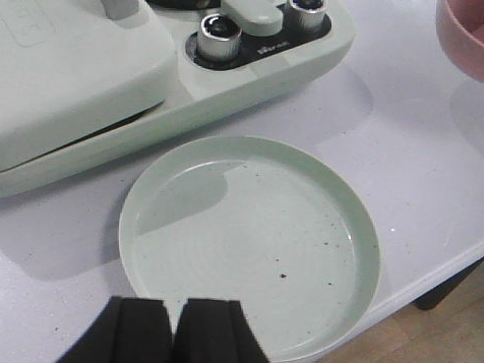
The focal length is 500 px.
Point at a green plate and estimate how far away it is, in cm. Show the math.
Location: (243, 219)
Edges: (129, 194), (374, 289)
Size in pixels = √((374 - 129)² + (289 - 194)²) = 263 px
Real size ≈ 18.3 cm
Distance from the camera = focal length · real size / size in pixels = 500 · 18.3 / 263 = 34.8 cm
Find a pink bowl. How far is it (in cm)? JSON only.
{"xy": [472, 56], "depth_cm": 39.4}
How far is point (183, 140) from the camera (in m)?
0.420
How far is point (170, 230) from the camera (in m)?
0.368
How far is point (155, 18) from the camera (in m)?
0.341
